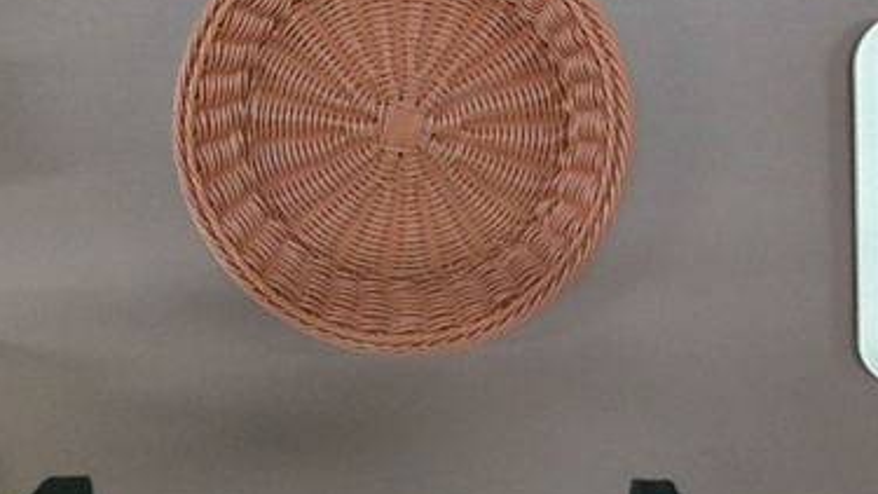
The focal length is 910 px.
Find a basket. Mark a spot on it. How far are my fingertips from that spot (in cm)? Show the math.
Where the fingertips would meet: pixel (369, 492), depth ≈ 16.3 cm
Basket: pixel (408, 108), depth ≈ 61.7 cm
Ahead = object depth - fingertip depth = 61.7 - 16.3 = 45.4 cm
Right of the fingertips ≈ -0.7 cm
Down from the fingertips ≈ -11.6 cm
Straight-line distance = √(ahead² + right² + down²) = √(45.4² + (-0.7)² + (-11.6)²) = 46.9 cm
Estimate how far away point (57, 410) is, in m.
0.667
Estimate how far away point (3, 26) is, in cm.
62.5
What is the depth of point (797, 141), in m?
0.635
